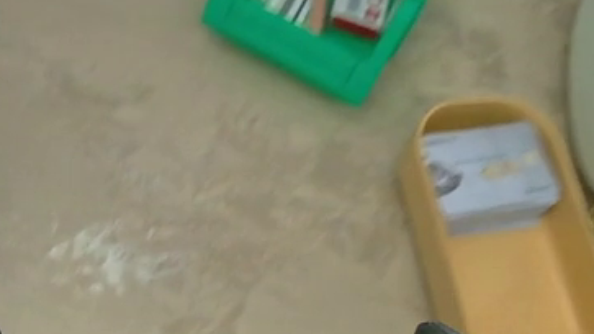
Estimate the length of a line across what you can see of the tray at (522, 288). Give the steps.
Physical size ≈ 11.3 cm
Edges: (424, 277), (588, 221)
Apparent size = √((588 − 424)² + (277 − 221)²) = 173 px
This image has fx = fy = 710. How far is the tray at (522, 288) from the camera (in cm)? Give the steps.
Depth = focal length × physical size ÷ apparent size = 710 × 11.3 ÷ 173 = 46.4 cm
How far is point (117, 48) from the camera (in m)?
0.474
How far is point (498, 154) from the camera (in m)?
0.451
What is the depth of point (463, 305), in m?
0.399
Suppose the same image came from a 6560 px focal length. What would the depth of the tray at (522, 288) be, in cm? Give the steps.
Depth = focal length × physical size ÷ apparent size = 6560 × 11.3 ÷ 173 = 428.5 cm
